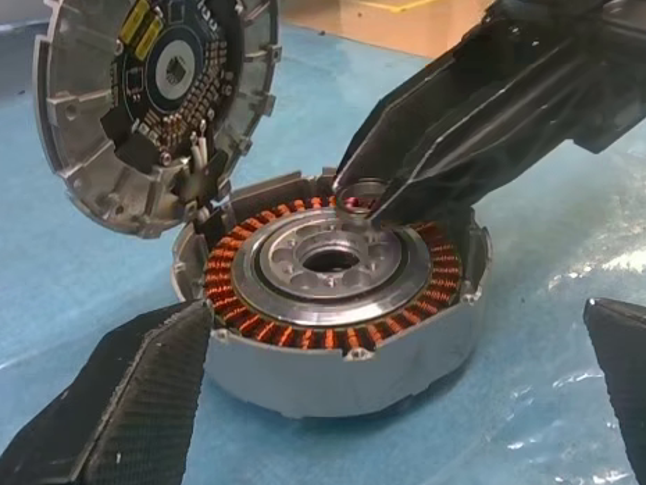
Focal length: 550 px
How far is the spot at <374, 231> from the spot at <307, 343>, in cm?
approx. 5.1 centimeters
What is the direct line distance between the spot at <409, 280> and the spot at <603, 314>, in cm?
approx. 6.7 centimeters
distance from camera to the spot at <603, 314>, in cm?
approx. 9.4 centimeters
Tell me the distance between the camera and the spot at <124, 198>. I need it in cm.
approx. 15.3 centimeters
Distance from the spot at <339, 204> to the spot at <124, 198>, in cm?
approx. 6.7 centimeters
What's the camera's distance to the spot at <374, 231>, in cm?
approx. 17.6 centimeters
